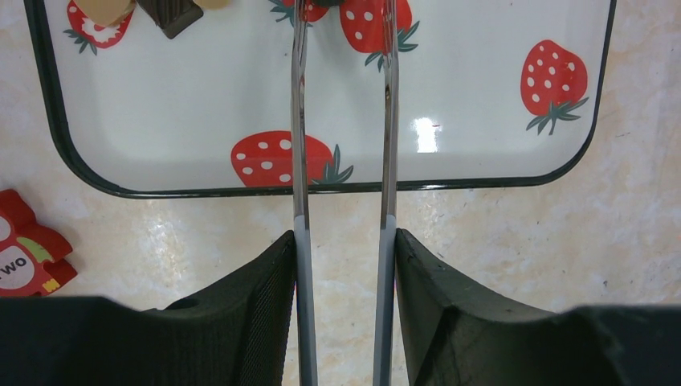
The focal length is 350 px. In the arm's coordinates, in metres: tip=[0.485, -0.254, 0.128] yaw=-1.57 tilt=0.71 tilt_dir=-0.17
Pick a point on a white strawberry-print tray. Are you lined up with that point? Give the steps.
White strawberry-print tray: pixel (169, 108)
Spot straight below the gripper: (326, 195)
Offset right in the picture ≈ -0.100 m
Offset up in the picture ≈ 0.060 m
Picture right, in the arm's axes = (cos(yaw), sin(yaw)) = (cos(-1.57), sin(-1.57)) = (0.001, -1.000)
Picture up, in the arm's axes = (-sin(yaw), cos(yaw)) = (1.000, 0.001)
Move = offset right × picture right + offset up × picture up = -0.100 × (0.001, -1.000) + 0.060 × (1.000, 0.001) = (0.060, 0.100) m
New position = tip + move = (0.485, -0.254) + (0.060, 0.100) = (0.545, -0.154) m
Distance to move = √(0.060² + 0.100²) = 0.117 m
Lined up (within 0.02 m)? 0.117 ≥ 0.02, so no
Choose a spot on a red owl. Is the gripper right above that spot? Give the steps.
Red owl: pixel (36, 271)
Spot straight below the gripper: (326, 195)
Offset right in the picture ≈ -0.186 m
Offset up in the picture ≈ -0.042 m
Picture right, in the arm's axes = (cos(yaw), sin(yaw)) = (cos(-1.57), sin(-1.57)) = (0.001, -1.000)
Picture up, in the arm's axes = (-sin(yaw), cos(yaw)) = (1.000, 0.001)
Move = offset right × picture right + offset up × picture up = -0.186 × (0.001, -1.000) + (-0.042) × (1.000, 0.001) = (-0.042, 0.186) m
New position = tip + move = (0.485, -0.254) + (-0.042, 0.186) = (0.443, -0.068) m
Distance to move = √((-0.042)² + 0.186²) = 0.191 m
Lined up (within 0.02 m)? 0.191 ≥ 0.02, so no
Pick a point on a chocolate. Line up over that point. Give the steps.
Chocolate: pixel (171, 16)
Spot straight below the gripper: (326, 195)
Offset right in the picture ≈ -0.092 m
Offset up in the picture ≈ 0.112 m
Picture right, in the arm's axes = (cos(yaw), sin(yaw)) = (cos(-1.57), sin(-1.57)) = (0.001, -1.000)
Picture up, in the arm's axes = (-sin(yaw), cos(yaw)) = (1.000, 0.001)
Move = offset right × picture right + offset up × picture up = -0.092 × (0.001, -1.000) + 0.112 × (1.000, 0.001) = (0.112, 0.092) m
New position = tip + move = (0.485, -0.254) + (0.112, 0.092) = (0.597, -0.162) m
Distance to move = √(0.112² + 0.092²) = 0.145 m
Lined up to begin with (within 0.02 m)? 0.145 ≥ 0.02, so no
